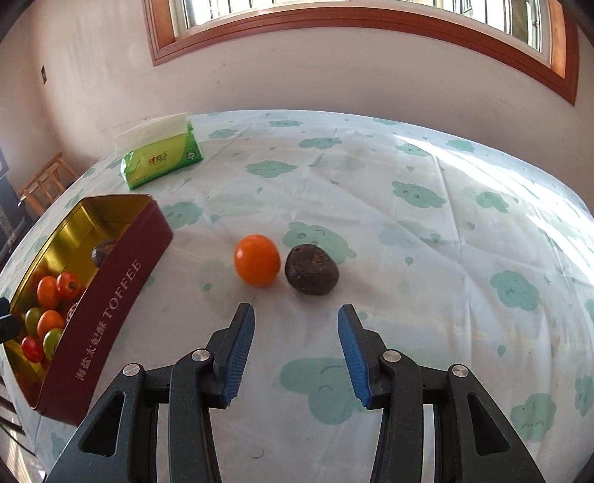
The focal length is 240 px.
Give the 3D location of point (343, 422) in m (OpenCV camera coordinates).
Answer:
(0.028, 0.106, 0.110)

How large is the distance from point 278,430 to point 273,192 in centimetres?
22.7

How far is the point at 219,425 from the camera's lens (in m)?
0.11

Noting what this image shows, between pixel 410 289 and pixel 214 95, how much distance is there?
2.955ft

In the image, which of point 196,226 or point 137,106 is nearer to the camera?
point 196,226

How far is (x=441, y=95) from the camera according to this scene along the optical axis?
48.2 cm

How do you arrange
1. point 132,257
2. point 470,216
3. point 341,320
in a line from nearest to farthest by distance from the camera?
point 341,320
point 132,257
point 470,216

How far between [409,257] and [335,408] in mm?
134

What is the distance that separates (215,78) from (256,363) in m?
0.90

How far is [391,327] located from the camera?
14.9cm

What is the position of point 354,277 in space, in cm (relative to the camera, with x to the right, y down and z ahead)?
(4.5, 2.8, 18.1)

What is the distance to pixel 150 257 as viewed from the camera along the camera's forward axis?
19.6cm

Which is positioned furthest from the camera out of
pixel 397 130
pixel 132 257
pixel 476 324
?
pixel 397 130

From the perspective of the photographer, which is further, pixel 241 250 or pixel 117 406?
pixel 241 250

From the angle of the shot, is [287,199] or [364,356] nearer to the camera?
[364,356]

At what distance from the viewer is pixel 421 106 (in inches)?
20.93

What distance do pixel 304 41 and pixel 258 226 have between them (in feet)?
2.08

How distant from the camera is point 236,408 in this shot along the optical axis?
0.391 feet

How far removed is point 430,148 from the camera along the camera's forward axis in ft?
1.09

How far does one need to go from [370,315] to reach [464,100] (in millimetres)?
677

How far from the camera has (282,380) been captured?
0.431 feet

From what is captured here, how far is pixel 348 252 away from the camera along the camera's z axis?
0.20 m

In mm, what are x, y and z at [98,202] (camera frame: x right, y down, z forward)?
(-260, -53, 231)
